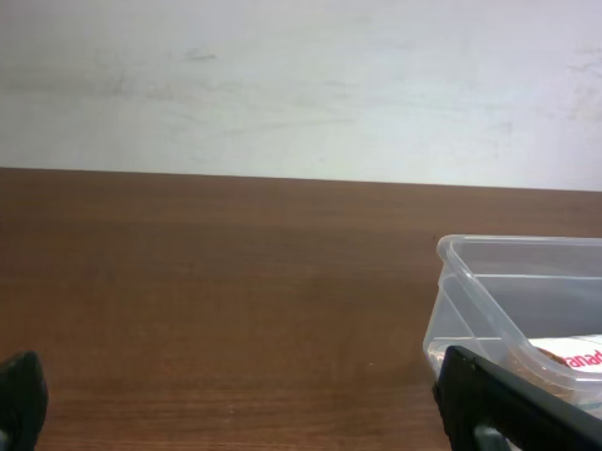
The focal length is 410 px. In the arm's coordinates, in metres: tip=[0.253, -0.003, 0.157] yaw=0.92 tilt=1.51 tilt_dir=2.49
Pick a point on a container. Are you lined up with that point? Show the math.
Container: at (529, 287)
Where the gripper would land if lowered straight down: below the picture
Gap right in the picture ≈ 0.225 m
Gap up in the picture ≈ 0.184 m
Picture right, in the arm's axes = (cos(yaw), sin(yaw)) = (cos(0.92), sin(0.92)) = (0.606, 0.796)
Picture up, in the arm's axes = (-sin(yaw), cos(yaw)) = (-0.796, 0.606)
Move = gap right × picture right + gap up × picture up = 0.225 × (0.606, 0.796) + 0.184 × (-0.796, 0.606) = (-0.010, 0.291) m
Goal = tip + move = (0.253, -0.003) + (-0.010, 0.291) = (0.243, 0.288) m
Length of the move = √((-0.010)² + 0.291²) = 0.291 m
Lined up (within 0.02 m)? 0.291 ≥ 0.02, so no
